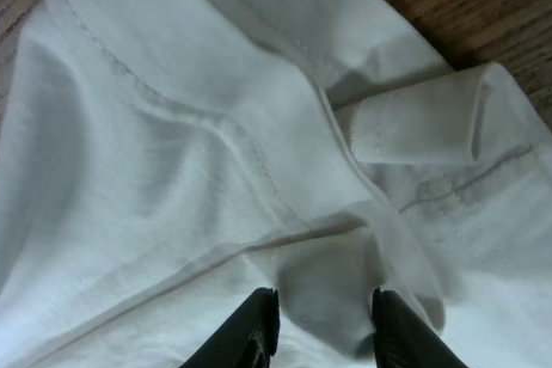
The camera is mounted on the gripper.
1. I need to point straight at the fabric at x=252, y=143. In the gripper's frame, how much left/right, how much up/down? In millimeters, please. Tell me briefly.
Shift 19 mm to the left and 34 mm up.
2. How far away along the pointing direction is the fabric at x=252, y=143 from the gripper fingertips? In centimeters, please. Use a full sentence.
The along-axis distance from the fingertips to the fabric at x=252, y=143 works out to 2.3 cm.
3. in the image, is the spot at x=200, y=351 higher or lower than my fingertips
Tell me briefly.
The spot at x=200, y=351 is lower in the image.
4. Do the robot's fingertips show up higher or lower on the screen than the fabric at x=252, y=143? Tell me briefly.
The robot's fingertips are lower in the image.
